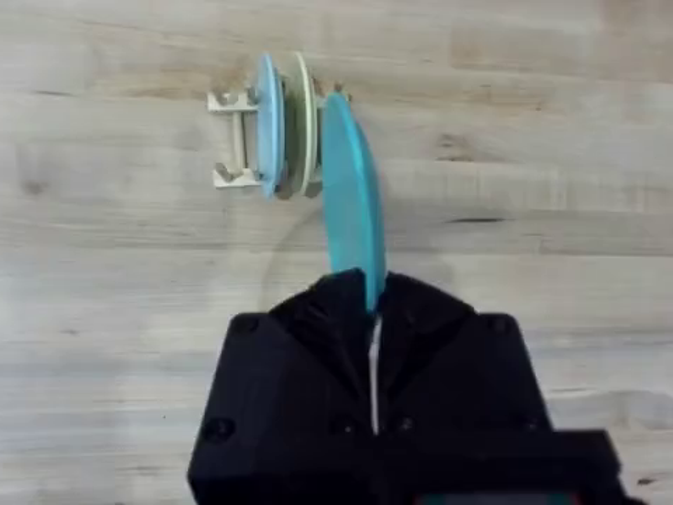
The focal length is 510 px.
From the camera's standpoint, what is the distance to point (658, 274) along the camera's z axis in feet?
1.706

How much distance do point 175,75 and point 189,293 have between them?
7.88 inches

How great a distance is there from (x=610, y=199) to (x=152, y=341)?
0.471 metres

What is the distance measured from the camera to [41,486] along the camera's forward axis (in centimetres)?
47.1

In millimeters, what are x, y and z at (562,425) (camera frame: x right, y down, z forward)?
(232, 177, 514)

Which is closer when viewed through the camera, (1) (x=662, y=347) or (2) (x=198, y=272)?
(2) (x=198, y=272)

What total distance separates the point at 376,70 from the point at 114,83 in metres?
0.239

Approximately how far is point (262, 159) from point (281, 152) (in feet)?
0.215

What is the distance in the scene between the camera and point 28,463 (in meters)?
0.470

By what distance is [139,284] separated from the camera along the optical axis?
1.559 ft

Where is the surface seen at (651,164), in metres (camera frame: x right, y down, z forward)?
(0.330, -0.092, 0.517)

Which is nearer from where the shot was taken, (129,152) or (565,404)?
(129,152)

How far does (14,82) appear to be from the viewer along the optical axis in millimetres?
463

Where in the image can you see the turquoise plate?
(351,211)

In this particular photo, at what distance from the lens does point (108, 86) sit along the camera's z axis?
0.470 m

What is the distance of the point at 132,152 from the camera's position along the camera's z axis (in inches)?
18.61

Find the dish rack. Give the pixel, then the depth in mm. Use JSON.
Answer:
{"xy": [239, 139], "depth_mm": 473}

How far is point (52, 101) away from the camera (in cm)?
46.6
